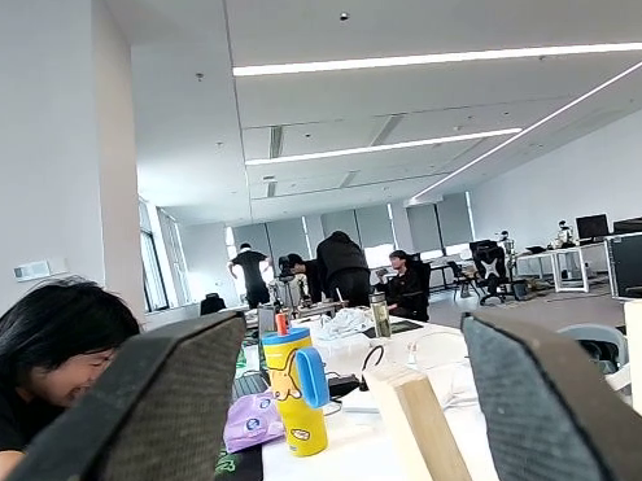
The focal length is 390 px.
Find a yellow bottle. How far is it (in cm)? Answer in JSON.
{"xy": [295, 364], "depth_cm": 63.5}
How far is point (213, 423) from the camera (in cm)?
8.4
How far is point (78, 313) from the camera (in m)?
0.853
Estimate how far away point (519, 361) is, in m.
0.070
